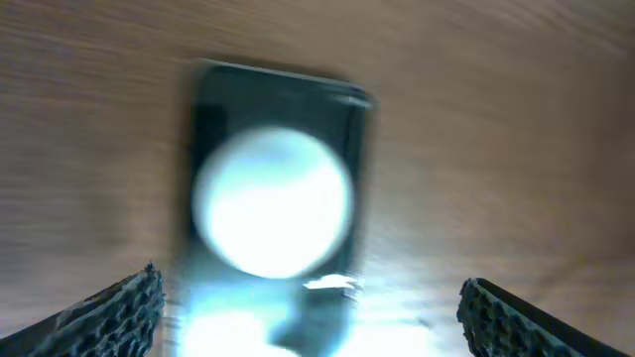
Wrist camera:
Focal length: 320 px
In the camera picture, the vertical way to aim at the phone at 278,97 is up.
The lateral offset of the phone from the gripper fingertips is 1.3 cm left.
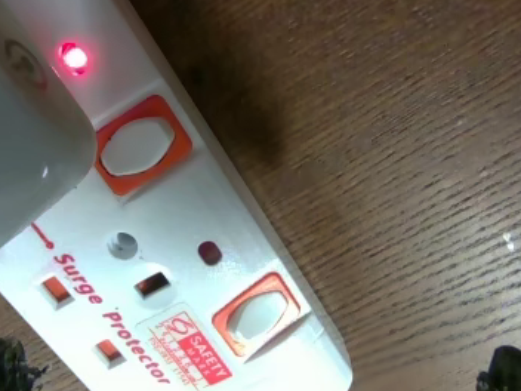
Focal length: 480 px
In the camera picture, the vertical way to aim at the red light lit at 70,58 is up.
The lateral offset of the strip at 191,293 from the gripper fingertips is 1.8 cm left.
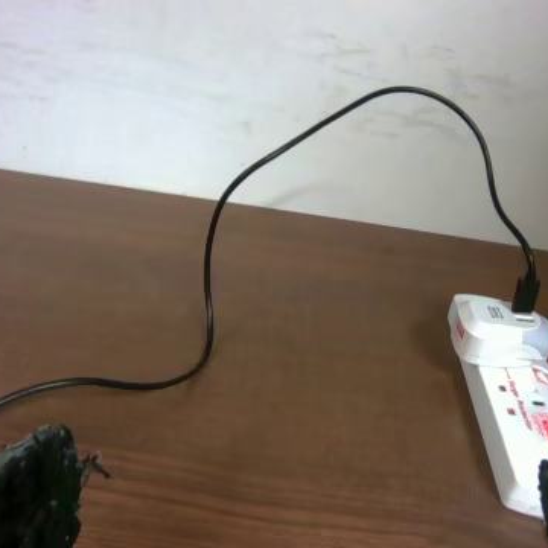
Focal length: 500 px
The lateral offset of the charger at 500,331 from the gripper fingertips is 13.1 cm right.
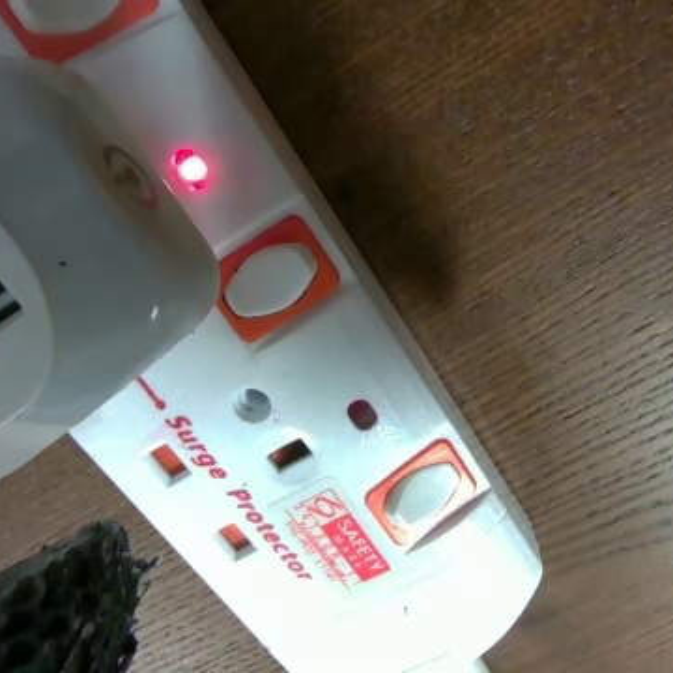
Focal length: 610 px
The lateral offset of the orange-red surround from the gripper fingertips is 2.0 cm left.
